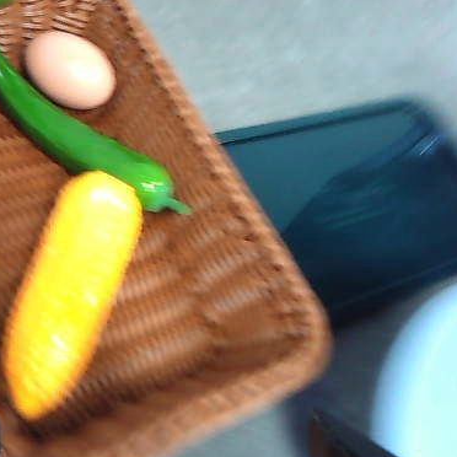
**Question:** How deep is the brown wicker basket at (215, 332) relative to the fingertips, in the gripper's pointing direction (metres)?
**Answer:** 0.204 metres

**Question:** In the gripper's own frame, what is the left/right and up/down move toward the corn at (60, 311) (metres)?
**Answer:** left: 0.048 metres and down: 0.034 metres

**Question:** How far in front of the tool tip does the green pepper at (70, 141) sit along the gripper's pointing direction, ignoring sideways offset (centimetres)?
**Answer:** 24.8 centimetres

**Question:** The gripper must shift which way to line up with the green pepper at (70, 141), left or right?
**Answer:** left

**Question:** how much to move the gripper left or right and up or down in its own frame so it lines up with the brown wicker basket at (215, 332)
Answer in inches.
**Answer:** right: 1.4 inches and down: 2.8 inches

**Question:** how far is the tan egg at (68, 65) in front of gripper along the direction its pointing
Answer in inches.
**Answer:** 10.9 inches

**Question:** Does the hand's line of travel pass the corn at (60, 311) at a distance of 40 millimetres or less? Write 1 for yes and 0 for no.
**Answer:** 0

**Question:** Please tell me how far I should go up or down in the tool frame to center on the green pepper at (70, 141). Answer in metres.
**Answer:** up: 0.038 metres

